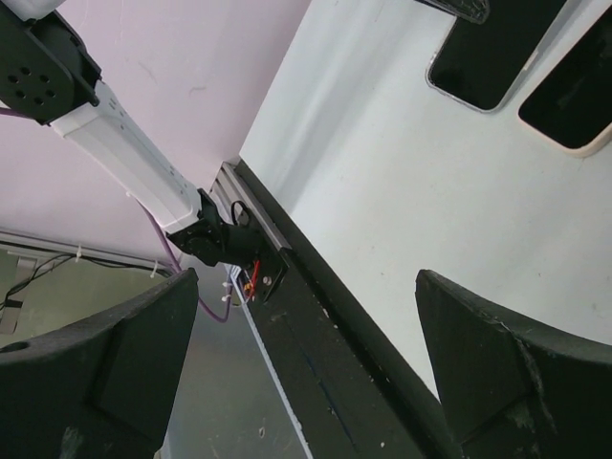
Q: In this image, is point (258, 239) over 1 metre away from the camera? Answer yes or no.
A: no
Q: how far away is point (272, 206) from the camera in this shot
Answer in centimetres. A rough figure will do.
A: roughly 64 centimetres
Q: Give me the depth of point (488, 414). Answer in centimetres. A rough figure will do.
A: roughly 9 centimetres
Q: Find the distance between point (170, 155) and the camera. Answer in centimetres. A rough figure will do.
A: roughly 80 centimetres
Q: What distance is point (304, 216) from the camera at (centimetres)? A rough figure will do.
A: roughly 54 centimetres
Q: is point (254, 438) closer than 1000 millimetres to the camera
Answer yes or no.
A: yes
